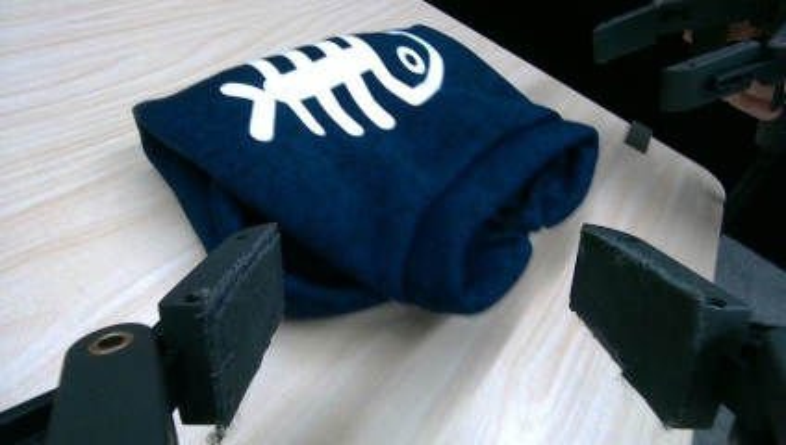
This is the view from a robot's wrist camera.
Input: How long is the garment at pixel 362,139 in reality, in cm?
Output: 22.0 centimeters
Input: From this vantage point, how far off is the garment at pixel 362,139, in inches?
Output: 7.8 inches
